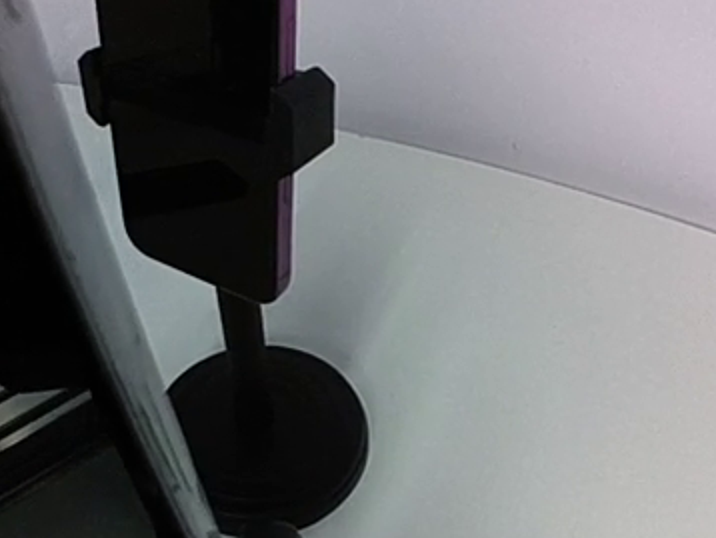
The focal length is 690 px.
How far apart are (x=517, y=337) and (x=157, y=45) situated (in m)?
0.283

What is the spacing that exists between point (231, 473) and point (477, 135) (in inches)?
14.49

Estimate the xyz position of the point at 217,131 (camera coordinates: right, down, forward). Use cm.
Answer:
(-4.1, -4.2, 20.0)

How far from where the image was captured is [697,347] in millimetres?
402

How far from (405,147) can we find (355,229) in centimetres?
12.4

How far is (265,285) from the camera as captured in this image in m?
0.227

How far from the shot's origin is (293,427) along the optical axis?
1.092 feet

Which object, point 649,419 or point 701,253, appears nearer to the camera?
point 649,419

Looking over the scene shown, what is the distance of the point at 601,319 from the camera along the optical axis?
0.420m

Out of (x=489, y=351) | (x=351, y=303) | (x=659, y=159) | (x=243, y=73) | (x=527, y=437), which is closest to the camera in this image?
(x=243, y=73)

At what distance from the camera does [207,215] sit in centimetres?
22.3

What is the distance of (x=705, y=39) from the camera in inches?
17.40

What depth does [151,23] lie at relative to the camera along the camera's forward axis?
0.191 metres

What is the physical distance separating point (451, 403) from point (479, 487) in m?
0.054

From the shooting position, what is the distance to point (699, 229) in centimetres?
49.7

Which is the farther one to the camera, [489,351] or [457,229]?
[457,229]

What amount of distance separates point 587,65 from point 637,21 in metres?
0.054

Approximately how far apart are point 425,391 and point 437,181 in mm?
208

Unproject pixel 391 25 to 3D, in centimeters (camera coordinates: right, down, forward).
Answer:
(3.0, -19.8, 53.6)

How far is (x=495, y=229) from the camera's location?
486mm

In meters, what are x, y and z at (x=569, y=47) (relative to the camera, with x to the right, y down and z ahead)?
(0.161, -0.169, 0.490)

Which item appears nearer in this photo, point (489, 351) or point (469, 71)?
point (489, 351)

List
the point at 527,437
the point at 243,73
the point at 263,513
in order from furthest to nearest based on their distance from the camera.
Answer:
the point at 527,437 > the point at 263,513 > the point at 243,73
